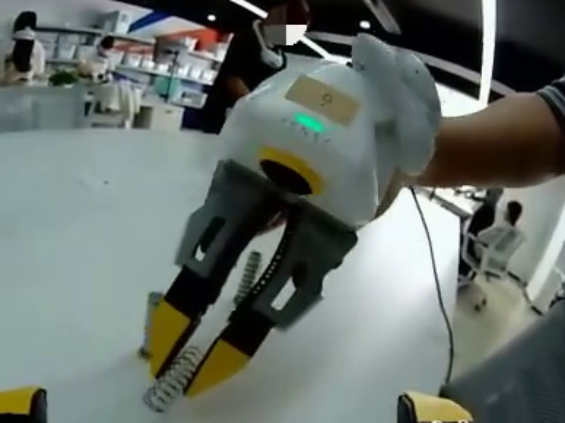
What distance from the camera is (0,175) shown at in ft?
1.284

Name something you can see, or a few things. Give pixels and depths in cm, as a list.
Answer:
- spring (170, 385): 14.7 cm

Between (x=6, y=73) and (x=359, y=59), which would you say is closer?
(x=359, y=59)

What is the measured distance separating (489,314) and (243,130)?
12.047 ft

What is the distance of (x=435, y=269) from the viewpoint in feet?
1.977

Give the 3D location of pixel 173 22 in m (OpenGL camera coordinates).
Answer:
(-1.709, 3.368, -4.413)

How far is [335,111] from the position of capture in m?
0.103

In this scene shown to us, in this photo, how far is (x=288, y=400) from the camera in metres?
0.201

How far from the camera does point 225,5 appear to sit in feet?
15.034

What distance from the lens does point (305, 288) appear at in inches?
6.15

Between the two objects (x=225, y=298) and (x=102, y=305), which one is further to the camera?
(x=225, y=298)

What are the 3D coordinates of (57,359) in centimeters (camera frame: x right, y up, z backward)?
(-15.6, -10.2, -15.6)

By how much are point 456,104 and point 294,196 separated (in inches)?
223.85

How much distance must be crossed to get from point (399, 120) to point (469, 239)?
3371mm

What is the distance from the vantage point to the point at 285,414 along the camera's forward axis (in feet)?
0.615

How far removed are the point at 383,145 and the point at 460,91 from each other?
18.840 feet

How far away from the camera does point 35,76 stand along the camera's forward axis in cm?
144.2

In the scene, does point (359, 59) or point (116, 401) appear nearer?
point (359, 59)
